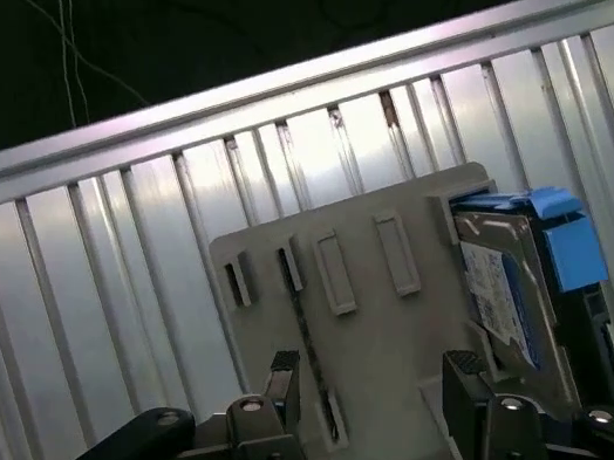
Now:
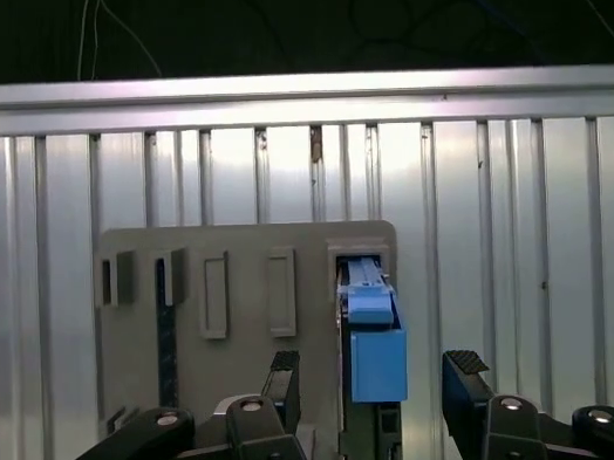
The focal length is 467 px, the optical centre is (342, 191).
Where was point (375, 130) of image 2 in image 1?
[438, 82]
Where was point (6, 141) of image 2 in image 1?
[93, 181]
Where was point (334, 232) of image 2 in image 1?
[428, 185]
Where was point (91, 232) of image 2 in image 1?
[198, 245]
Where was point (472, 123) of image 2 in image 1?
[527, 52]
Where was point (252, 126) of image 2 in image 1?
[324, 107]
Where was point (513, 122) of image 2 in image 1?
[564, 41]
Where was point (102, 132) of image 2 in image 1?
[183, 149]
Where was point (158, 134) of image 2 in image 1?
[237, 137]
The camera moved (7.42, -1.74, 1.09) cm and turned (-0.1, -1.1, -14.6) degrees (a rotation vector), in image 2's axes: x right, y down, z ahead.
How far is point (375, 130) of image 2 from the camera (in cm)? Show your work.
In image 1: (438, 82)
Lens distortion: small
Corrected for the turn = (438, 82) rotated by (0.1, 1.1, 14.6) degrees = (472, 110)
Disparity in x = 472 - 375 = 97 px
Pixels from centre = 472 - 342 = 130 px
Depth = (focal length * move right - pixels from centre * move ahead) / disparity = (467 * 7.42 - 130 * 1.09) / 97 = (3465.14 - 141.7) / 97 = 3323.44 / 97 = 34.3 cm
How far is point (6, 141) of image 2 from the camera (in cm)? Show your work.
In image 1: (93, 181)
Lens distortion: small
Corrected for the turn = (93, 181) rotated by (0.1, 1.1, 14.6) degrees = (115, 120)
Disparity in x = 115 - 6 = 109 px
Pixels from centre = 115 - 342 = -227 px
Depth = (focal length * move right - pixels from centre * move ahead) / disparity = (467 * 7.42 - (-227) * 1.09) / 109 = (3465.14 - (-247.43)) / 109 = 3712.57 / 109 = 34.1 cm
